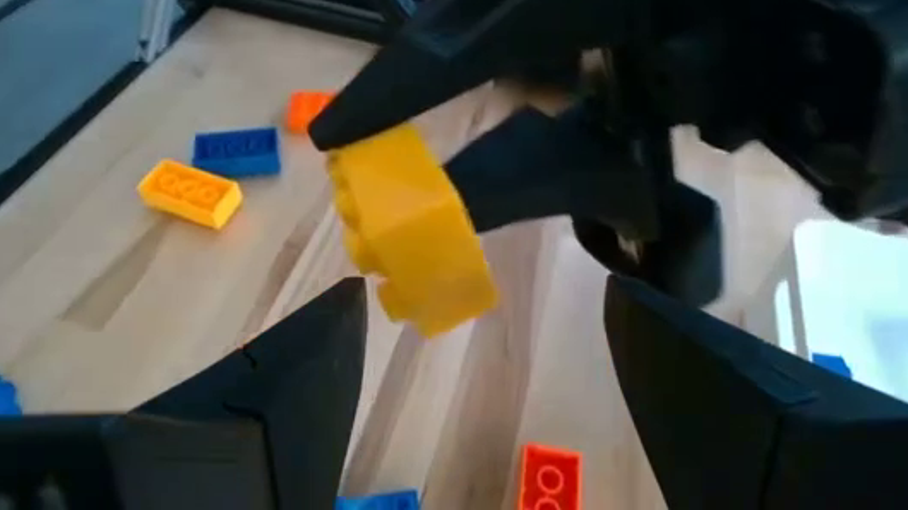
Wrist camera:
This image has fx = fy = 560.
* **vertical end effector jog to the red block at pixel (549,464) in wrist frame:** down: 18.9 centimeters
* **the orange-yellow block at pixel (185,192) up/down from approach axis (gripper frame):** down: 7.7 centimeters
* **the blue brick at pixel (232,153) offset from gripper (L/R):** left: 16.8 centimeters
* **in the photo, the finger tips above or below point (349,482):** above
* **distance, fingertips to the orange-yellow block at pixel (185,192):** 35.1 centimeters
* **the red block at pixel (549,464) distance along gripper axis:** 14.2 centimeters
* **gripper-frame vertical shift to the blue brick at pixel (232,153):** down: 5.7 centimeters
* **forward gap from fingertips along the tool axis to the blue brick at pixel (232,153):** 31.7 centimeters
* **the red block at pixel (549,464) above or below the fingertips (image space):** below
